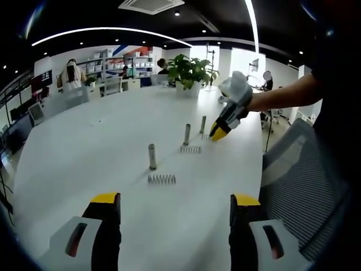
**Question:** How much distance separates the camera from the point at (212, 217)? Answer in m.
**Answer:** Roughly 0.156 meters from the viewpoint.

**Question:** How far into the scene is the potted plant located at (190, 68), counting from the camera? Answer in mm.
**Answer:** The potted plant located at (190, 68) sits about 712 millimeters away.

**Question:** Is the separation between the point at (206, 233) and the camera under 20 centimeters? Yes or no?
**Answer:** yes

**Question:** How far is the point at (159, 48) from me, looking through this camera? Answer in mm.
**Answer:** Close to 5058 millimeters.

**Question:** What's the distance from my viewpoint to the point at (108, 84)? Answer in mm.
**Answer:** The camera is 2244 millimeters from the point at (108, 84).

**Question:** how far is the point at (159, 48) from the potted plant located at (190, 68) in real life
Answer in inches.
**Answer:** Roughly 252.3 inches in a straight line.

